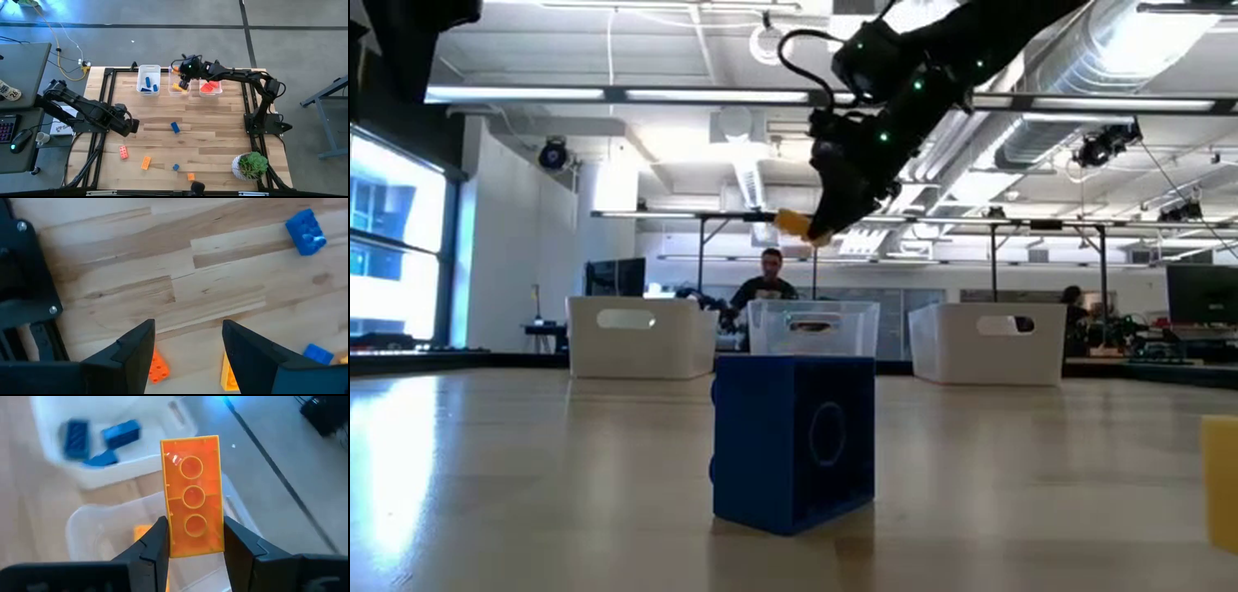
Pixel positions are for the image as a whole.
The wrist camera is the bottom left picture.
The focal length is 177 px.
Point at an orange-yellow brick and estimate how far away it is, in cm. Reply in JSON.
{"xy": [193, 518], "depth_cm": 9.2}
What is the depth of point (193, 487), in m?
0.093
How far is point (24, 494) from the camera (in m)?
0.248
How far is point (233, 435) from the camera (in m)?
0.408
